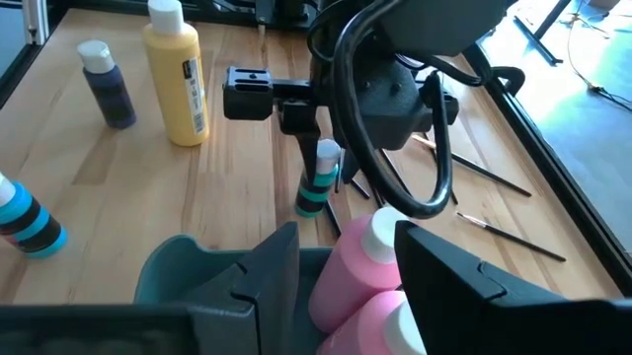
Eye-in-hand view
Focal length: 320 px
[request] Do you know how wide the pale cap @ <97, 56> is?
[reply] 0.027 m.
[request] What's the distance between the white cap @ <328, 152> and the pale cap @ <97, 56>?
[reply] 0.254 m.
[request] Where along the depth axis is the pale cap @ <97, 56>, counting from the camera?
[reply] 0.319 m.
